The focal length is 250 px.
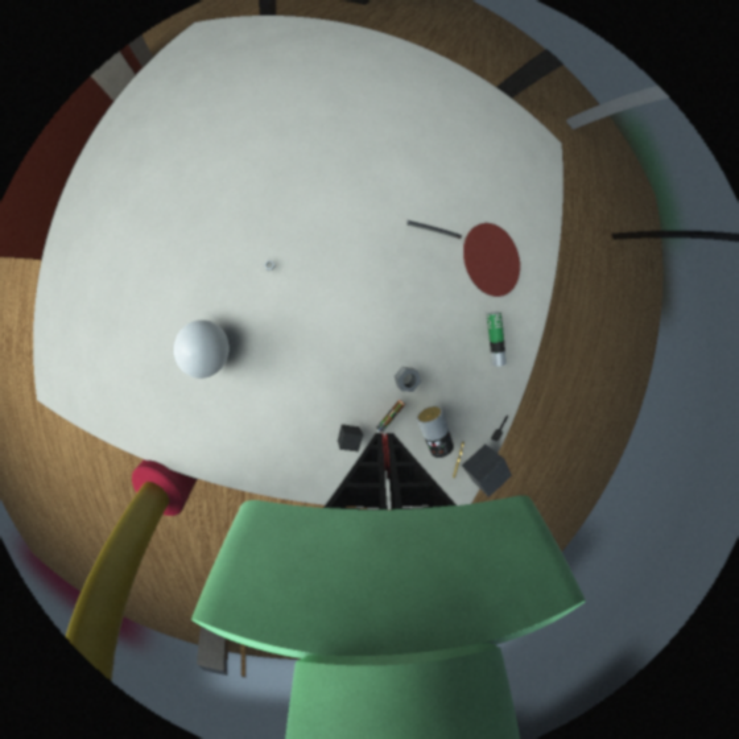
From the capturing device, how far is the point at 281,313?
244mm

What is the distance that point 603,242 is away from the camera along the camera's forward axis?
1215 millimetres

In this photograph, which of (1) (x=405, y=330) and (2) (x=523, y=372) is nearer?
(1) (x=405, y=330)

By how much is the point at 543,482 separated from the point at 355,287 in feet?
7.210

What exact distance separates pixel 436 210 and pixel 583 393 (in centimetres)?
203.5

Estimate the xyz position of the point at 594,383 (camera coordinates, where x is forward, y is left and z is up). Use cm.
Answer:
(148.6, -184.9, -11.4)

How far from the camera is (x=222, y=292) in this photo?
222mm

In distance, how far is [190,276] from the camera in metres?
0.208

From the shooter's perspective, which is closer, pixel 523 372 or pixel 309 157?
pixel 309 157

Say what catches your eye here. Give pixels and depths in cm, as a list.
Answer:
- ball [201,349]: 18.3 cm
- battery [391,416]: 29.0 cm
- cube [487,470]: 31.4 cm
- block [350,437]: 27.0 cm
- nut [411,383]: 29.2 cm

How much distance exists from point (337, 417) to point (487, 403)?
21.6 cm

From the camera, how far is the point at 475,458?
1.132 ft

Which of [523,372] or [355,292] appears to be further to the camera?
[523,372]

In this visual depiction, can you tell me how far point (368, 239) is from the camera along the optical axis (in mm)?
246

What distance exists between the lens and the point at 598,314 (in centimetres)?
132.9

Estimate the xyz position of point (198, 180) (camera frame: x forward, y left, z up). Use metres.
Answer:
(0.179, 0.192, 0.213)

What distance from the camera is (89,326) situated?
0.175m

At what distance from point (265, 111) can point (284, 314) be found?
0.272 metres
